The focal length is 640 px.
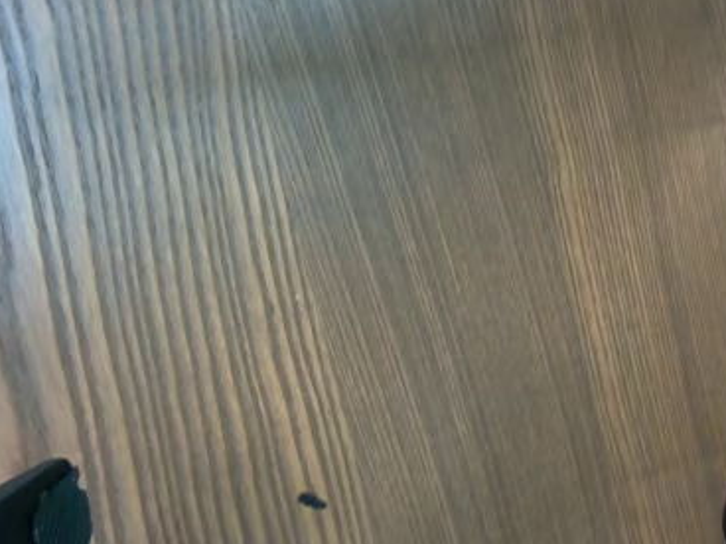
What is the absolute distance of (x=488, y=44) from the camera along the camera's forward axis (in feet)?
0.95

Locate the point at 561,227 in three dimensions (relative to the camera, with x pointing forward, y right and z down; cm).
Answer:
(29.9, 9.4, -2.1)

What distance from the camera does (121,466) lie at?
27.1 centimetres

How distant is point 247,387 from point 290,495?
0.170ft

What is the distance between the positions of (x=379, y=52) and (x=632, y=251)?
153 mm

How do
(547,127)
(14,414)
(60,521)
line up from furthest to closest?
(547,127), (14,414), (60,521)

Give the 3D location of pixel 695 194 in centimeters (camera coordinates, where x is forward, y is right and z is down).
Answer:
(31.0, 16.7, -3.9)

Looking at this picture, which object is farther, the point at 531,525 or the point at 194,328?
the point at 531,525

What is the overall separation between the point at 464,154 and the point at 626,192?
0.277ft

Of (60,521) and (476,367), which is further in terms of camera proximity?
(476,367)

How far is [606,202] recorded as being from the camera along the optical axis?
302 mm

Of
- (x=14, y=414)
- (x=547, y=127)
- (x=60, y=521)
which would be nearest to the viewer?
(x=60, y=521)

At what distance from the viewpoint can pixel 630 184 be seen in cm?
30.4

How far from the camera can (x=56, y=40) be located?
0.858ft

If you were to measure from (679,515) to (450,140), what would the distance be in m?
0.22

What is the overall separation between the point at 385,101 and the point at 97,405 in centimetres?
17.6

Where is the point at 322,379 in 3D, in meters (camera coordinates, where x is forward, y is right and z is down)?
(0.282, -0.017, 0.047)

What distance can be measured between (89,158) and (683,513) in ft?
1.06

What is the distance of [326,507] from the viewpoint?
28.5 cm

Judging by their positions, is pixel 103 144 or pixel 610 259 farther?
pixel 610 259

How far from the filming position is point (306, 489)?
283 millimetres

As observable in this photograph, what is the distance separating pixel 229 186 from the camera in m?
0.27

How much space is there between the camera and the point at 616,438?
0.31 m
